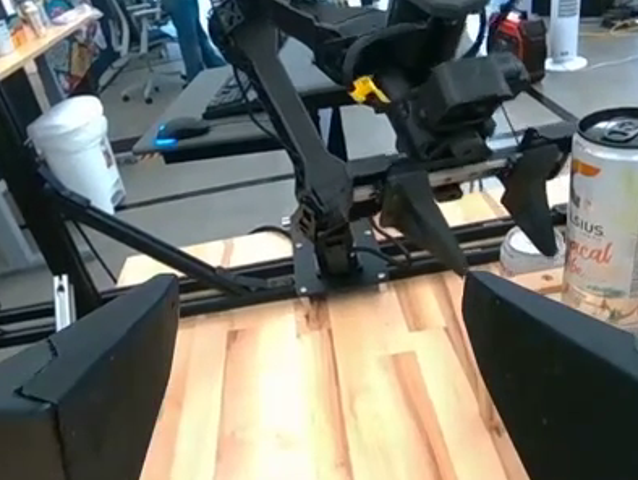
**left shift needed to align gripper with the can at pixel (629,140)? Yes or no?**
No.

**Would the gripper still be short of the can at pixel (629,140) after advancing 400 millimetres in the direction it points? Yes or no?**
No.

